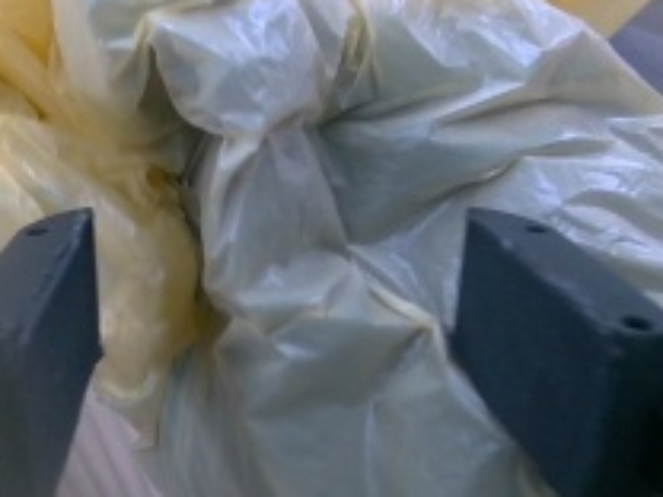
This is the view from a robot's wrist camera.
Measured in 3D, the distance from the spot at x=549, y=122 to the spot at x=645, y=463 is 7 cm.
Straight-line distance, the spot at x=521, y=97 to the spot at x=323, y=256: 5 cm.
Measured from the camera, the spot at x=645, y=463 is 8 cm away.
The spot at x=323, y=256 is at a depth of 12 cm.
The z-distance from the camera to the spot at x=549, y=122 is 14 cm.
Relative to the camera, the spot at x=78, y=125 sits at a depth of 13 cm.
